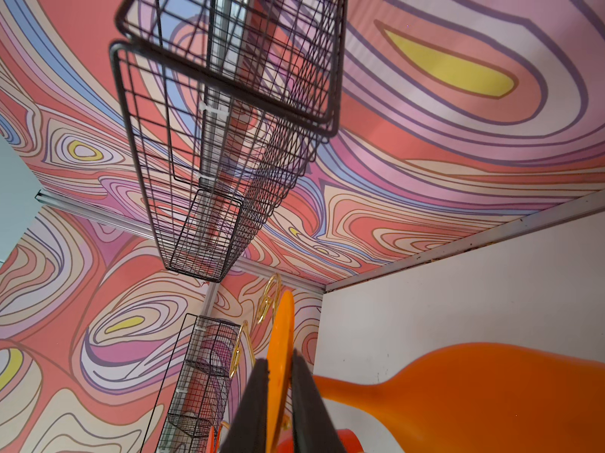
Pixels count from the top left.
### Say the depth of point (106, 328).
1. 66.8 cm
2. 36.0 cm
1. 66.8 cm

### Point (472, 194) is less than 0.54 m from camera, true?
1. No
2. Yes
2. Yes

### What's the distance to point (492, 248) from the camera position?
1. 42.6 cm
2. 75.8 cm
1. 42.6 cm

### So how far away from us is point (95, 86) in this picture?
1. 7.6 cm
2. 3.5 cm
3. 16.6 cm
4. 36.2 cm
4. 36.2 cm

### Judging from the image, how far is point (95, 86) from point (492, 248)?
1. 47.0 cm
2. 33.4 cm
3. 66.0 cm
3. 66.0 cm

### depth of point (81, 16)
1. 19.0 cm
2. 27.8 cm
2. 27.8 cm

